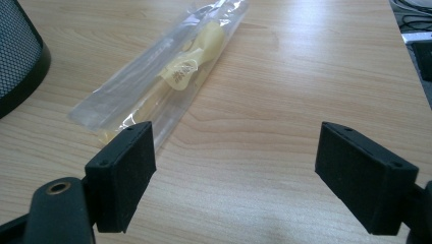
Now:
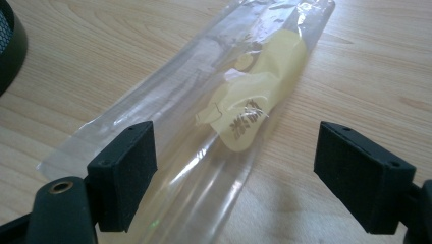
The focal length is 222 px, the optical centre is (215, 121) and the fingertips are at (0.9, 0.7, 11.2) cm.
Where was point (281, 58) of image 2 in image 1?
[206, 38]
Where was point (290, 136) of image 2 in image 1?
[217, 84]
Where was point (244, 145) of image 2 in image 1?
[182, 86]
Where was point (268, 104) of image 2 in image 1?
[196, 63]
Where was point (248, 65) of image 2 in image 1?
[189, 47]
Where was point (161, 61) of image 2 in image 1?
[137, 54]
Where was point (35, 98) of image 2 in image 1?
[59, 84]
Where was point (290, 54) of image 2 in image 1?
[211, 35]
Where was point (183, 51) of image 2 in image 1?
[151, 47]
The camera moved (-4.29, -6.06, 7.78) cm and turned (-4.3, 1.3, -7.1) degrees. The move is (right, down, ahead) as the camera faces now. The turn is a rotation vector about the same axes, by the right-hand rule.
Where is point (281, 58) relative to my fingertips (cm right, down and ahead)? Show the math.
Same point in image 1: (206, 38)
Lens distortion: small
Without the rotation = (206, 38) rotated by (4.3, -1.3, 7.1) degrees = (212, 18)
Disparity in x = 212 - 281 = -69 px
Pixels from centre = 212 - 215 = -3 px
Depth = (focal length * move right - pixels from centre * move ahead) / disparity = (222 * (-4.29) - (-3) * 7.78) / (-69) = (-952.38 - (-23.34)) / (-69) = -929.04 / (-69) = 13.5 cm
Right of the camera = (x - centre x) * depth / focal length = (281 - 215) * 13.5 / 222 = 4.0 cm
Down from the camera = (y - centre y) * depth / focal length = (58 - 121) * 13.5 / 222 = -3.8 cm
From the fingertips = (right, down, depth) - fingertips = (4.0, -3.8, 13.5) - (0.9, 0.7, 11.2) = (3.1, -4.5, 2.3) cm
Would the fingertips close on that exact spot? no
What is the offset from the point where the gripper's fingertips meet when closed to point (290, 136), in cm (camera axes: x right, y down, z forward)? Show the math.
Same point in image 1: (217, 84)
Lens distortion: small
Without the rotation = (217, 84) rotated by (4.3, -1.3, 7.1) degrees = (218, 67)
Disparity in x = 218 - 290 = -72 px
Pixels from centre = 218 - 215 = 3 px
Depth = (focal length * move right - pixels from centre * move ahead) / disparity = (222 * (-4.29) - 3 * 7.78) / (-72) = (-952.38 - 23.34) / (-72) = -975.72 / (-72) = 13.6 cm
Right of the camera = (x - centre x) * depth / focal length = (290 - 215) * 13.6 / 222 = 4.6 cm
Down from the camera = (y - centre y) * depth / focal length = (136 - 121) * 13.6 / 222 = 0.9 cm
From the fingertips = (right, down, depth) - fingertips = (4.6, 0.9, 13.6) - (0.9, 0.7, 11.2) = (3.7, 0.2, 2.4) cm
Would the fingertips close on that exact spot? no
